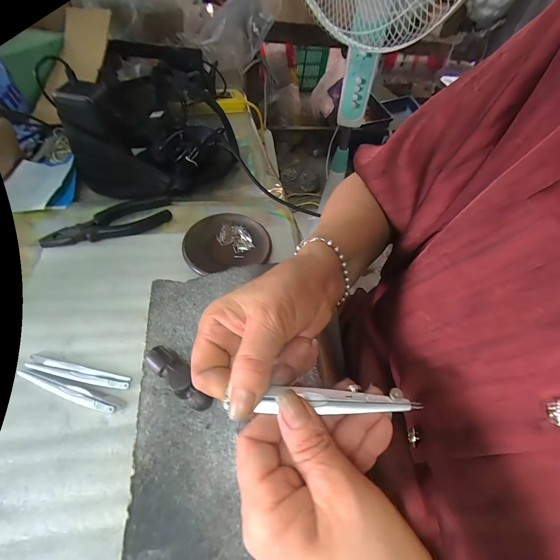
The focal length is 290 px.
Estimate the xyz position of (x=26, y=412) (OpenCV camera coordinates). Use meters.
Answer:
(-0.230, 0.120, 0.267)

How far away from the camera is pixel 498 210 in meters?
0.18

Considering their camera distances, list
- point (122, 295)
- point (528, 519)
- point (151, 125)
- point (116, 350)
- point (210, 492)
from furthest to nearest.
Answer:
point (151, 125)
point (122, 295)
point (116, 350)
point (210, 492)
point (528, 519)

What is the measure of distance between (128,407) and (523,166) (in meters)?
0.36

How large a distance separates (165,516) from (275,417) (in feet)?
0.36

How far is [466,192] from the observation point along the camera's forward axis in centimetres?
21.9

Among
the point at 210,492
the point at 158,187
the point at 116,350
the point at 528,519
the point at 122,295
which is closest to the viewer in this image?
the point at 528,519

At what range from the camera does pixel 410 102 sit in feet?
5.18

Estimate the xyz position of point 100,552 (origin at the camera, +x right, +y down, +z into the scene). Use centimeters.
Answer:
(-13.3, 20.2, 21.8)

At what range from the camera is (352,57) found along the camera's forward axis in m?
0.62

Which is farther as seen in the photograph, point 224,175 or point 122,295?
point 224,175

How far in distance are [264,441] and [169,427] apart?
10.4 cm

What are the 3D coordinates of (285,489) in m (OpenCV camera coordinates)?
(0.003, 0.096, 0.135)

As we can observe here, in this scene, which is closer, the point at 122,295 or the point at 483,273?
the point at 483,273

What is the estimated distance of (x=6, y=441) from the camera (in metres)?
0.25

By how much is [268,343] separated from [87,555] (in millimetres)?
221

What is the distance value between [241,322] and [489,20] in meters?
1.18

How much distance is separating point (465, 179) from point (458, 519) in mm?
223

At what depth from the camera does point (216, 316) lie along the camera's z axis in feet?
0.62

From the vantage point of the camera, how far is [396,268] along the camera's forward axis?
277 mm

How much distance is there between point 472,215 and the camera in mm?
190

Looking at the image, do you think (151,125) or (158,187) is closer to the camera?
(158,187)

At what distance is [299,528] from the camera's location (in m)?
0.12
